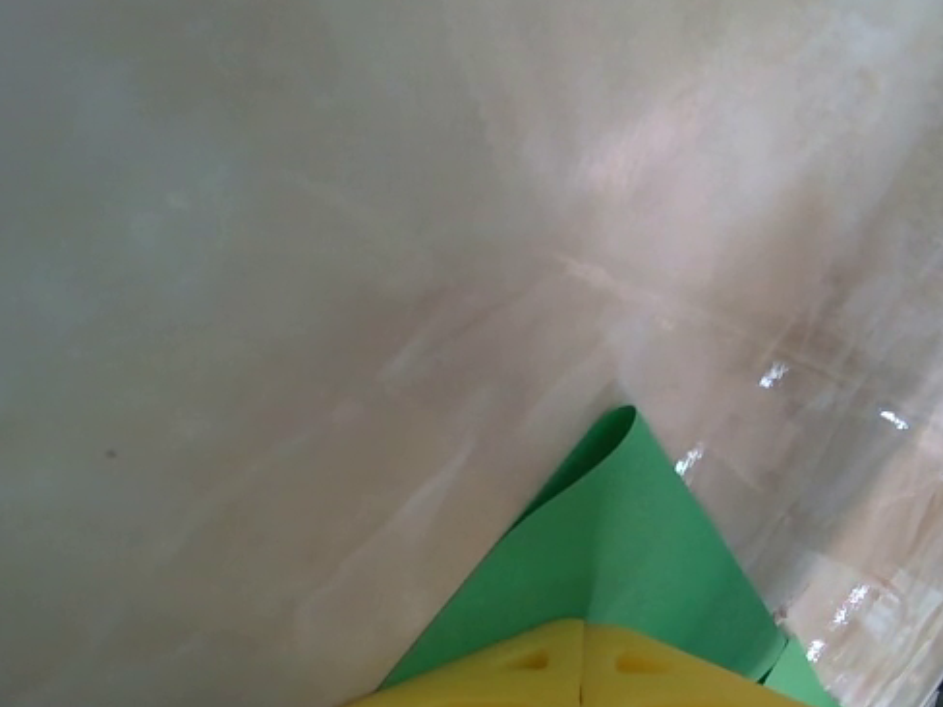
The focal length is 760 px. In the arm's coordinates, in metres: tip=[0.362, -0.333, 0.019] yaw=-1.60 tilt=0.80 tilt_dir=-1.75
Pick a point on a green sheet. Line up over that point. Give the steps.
Green sheet: at (611, 545)
Where the gripper would land: (571, 652)
Gap right in the picture ≈ 0.006 m
Gap up in the picture ≈ 0.016 m
Picture right, in the arm's axes = (cos(yaw), sin(yaw)) = (cos(-1.60), sin(-1.60)) = (-0.029, -1.000)
Picture up, in the arm's axes = (-sin(yaw), cos(yaw)) = (1.000, -0.029)
Move = gap right × picture right + gap up × picture up = 0.006 × (-0.029, -1.000) + 0.016 × (1.000, -0.029) = (0.016, -0.006) m
New position = tip + move = (0.362, -0.333) + (0.016, -0.006) = (0.378, -0.339) m
Length of the move = √(0.016² + (-0.006)²) = 0.017 m
Already lined up (within 0.02 m)? 0.017 < 0.02, so yes
